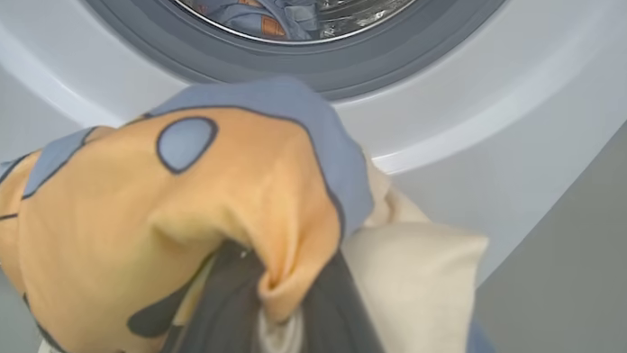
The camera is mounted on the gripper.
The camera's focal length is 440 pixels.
The scene depth at pixel (420, 58) is 314 millimetres.
Between pixel (212, 15) and pixel (563, 349), the one that comes first in depth is pixel (212, 15).
Measured from the camera, pixel (213, 63) is 314 millimetres away.
The depth of pixel (112, 103) is 333 millimetres.
The z-distance from the camera to pixel (2, 10) is 273 millimetres.
The real-world distance between pixel (517, 225) and pixel (2, 10) is approximately 459 millimetres.
